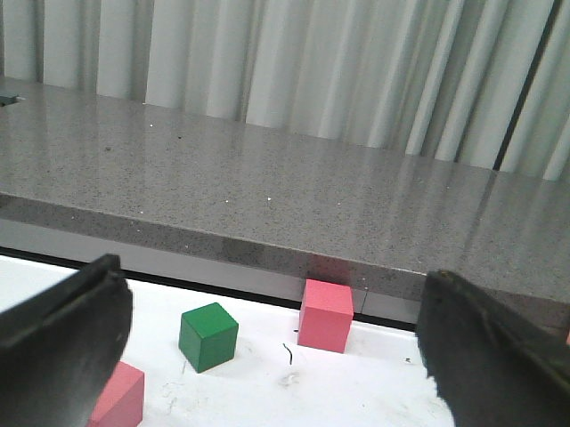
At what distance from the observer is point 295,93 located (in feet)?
3.840

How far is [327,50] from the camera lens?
110.4 cm

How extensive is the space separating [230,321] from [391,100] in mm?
816

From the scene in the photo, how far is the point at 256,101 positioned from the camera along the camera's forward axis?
45.75 inches

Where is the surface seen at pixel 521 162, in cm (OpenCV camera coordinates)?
(62.9, -8.4, 117.6)

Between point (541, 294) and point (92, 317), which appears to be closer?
point (92, 317)

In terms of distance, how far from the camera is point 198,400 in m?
0.451

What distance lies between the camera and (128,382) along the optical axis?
1.264 ft

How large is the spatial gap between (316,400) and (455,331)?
0.433m

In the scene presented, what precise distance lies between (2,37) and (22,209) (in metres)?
0.819

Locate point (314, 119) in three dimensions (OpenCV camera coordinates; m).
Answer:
(0.078, -0.200, 1.175)

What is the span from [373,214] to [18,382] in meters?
0.700

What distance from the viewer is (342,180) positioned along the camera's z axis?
87.7cm

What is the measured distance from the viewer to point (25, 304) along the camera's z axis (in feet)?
0.240

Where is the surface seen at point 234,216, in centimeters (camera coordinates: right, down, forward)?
(-7.5, 3.4, 64.4)

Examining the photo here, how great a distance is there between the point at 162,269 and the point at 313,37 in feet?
2.432

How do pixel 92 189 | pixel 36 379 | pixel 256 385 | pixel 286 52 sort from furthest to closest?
pixel 286 52 → pixel 92 189 → pixel 256 385 → pixel 36 379

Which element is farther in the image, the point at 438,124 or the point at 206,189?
the point at 438,124

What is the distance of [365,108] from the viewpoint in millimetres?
1161

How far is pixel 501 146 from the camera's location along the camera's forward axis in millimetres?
1177

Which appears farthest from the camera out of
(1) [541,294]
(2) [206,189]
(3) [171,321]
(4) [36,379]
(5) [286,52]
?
(5) [286,52]

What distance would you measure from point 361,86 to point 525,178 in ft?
1.600

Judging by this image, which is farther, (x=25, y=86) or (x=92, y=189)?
(x=25, y=86)
